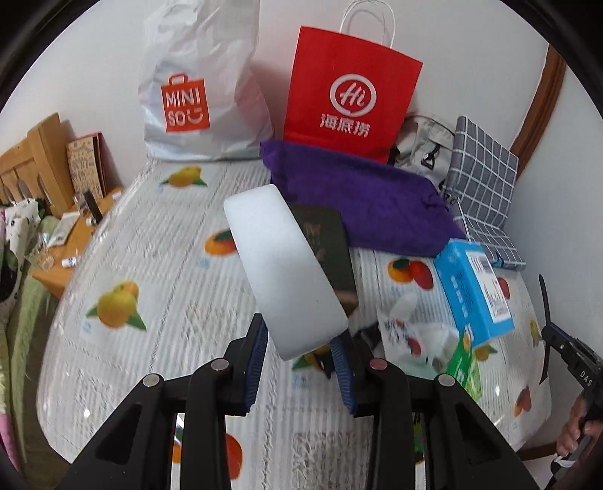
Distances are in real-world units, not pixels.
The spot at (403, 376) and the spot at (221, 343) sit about 7.4 in from each other.
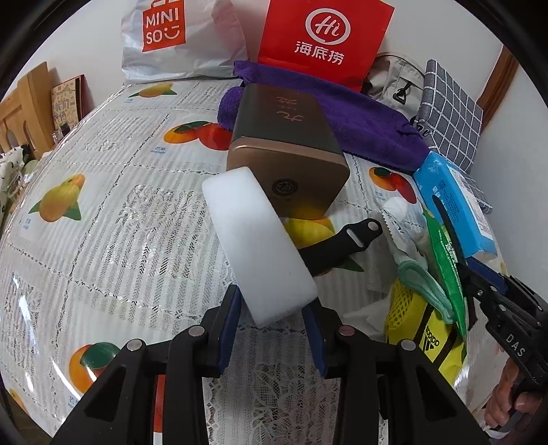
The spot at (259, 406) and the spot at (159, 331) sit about 3.0 in from each other.
